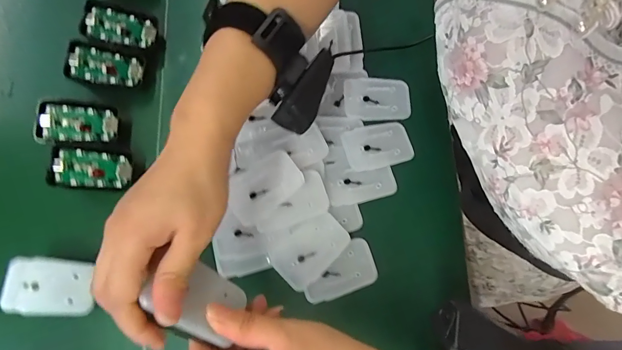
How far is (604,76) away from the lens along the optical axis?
0.595ft

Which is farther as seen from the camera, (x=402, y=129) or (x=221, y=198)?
(x=402, y=129)

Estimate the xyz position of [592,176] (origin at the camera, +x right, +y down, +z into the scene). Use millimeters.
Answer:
(151, 1, 201)

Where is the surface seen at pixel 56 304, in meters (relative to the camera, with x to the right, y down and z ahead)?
(-0.217, 0.111, 0.319)

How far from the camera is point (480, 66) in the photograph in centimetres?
23.7

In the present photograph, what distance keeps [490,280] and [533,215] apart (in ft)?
0.876

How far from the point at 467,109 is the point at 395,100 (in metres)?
0.134

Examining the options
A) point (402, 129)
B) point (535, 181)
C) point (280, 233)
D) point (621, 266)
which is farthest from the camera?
point (402, 129)

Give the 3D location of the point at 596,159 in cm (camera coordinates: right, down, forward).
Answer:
(15.1, -0.8, 19.8)

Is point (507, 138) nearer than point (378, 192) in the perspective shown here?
Yes

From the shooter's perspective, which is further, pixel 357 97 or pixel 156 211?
pixel 357 97

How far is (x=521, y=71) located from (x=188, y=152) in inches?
8.16

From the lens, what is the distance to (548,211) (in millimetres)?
219

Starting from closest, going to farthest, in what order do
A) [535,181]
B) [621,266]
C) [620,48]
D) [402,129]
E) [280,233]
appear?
1. [620,48]
2. [621,266]
3. [535,181]
4. [280,233]
5. [402,129]

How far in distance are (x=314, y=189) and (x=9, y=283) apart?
0.266m

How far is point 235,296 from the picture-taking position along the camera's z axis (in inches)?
10.36

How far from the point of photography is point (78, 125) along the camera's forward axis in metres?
0.359

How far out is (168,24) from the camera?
422 millimetres

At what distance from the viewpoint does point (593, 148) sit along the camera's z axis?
19.9 centimetres

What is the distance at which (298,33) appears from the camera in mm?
267

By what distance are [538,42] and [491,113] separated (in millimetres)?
49

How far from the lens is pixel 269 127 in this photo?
356 millimetres

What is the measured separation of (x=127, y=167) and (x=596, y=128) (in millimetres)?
368
